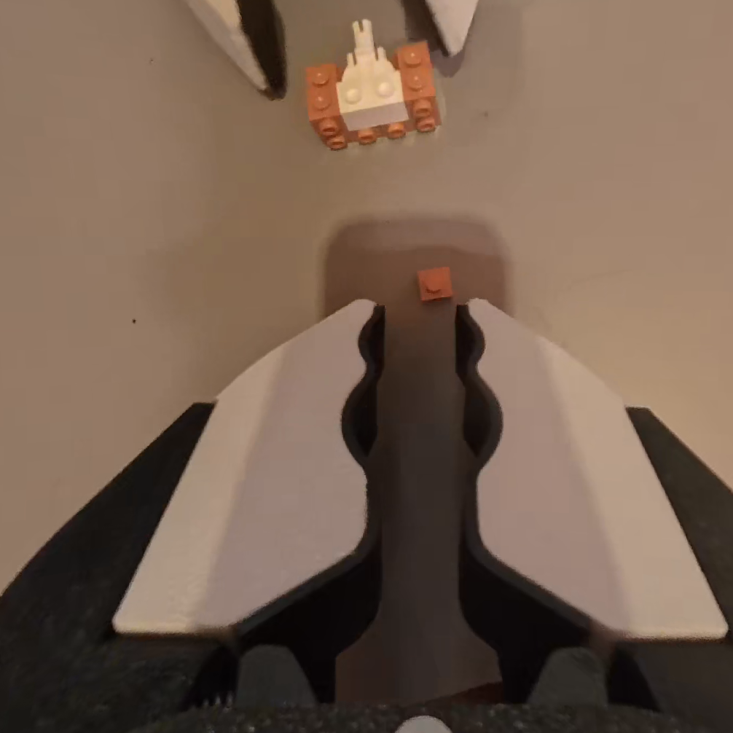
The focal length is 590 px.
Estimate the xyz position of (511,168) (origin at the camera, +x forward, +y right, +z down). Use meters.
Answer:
(0.150, 0.039, -0.053)

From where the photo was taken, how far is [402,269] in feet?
0.508

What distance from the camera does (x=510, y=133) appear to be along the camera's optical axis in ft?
0.495

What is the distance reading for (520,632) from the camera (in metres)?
0.070

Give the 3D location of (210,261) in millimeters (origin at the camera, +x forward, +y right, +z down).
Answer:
(166, -41, -30)

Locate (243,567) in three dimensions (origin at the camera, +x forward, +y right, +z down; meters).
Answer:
(0.071, -0.014, 0.023)

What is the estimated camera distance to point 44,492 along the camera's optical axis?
172 millimetres

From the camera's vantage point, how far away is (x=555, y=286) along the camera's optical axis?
5.77 inches

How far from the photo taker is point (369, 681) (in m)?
0.151

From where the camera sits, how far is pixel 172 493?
0.082 m

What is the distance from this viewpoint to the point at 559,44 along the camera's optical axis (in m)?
0.149

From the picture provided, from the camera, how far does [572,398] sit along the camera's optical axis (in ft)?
0.308
